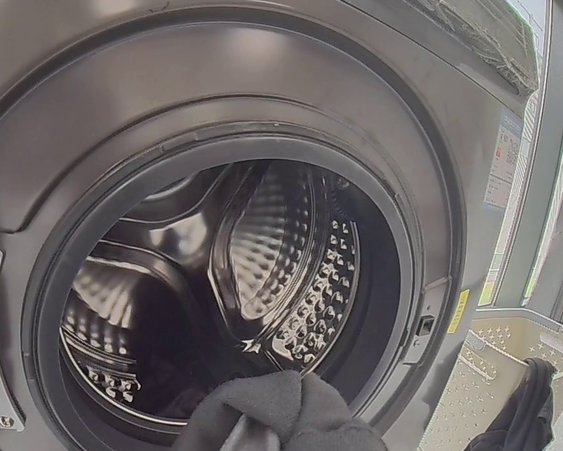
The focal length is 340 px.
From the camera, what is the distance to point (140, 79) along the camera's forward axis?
0.165m

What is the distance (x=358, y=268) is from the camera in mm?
366

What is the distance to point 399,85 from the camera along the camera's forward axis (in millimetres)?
239

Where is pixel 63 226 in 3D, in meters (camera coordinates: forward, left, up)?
(0.164, 0.118, -0.001)

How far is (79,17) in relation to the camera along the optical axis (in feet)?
0.449

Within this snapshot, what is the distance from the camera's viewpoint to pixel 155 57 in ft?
0.540

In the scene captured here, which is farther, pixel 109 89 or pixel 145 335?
pixel 145 335

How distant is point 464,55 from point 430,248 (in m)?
0.182

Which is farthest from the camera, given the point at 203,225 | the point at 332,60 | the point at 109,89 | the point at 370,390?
the point at 203,225

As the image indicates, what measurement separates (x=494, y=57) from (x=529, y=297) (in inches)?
79.19

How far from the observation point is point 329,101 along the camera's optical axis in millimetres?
223

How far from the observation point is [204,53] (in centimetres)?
17.6

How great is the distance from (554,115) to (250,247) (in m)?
1.968

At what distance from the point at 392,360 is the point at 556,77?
82.56 inches

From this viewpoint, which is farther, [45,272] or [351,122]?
[351,122]

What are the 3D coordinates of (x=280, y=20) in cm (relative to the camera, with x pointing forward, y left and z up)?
(18.6, 0.1, 12.4)

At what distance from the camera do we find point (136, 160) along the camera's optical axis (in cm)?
17.4

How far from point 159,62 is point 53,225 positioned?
0.105m

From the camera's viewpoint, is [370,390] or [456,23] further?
[370,390]

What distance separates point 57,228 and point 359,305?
0.301 m

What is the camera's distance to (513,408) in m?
0.500

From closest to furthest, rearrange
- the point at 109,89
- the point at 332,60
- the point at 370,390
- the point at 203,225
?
the point at 109,89, the point at 332,60, the point at 370,390, the point at 203,225

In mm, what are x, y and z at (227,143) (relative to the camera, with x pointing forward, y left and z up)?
(193, 32, 48)
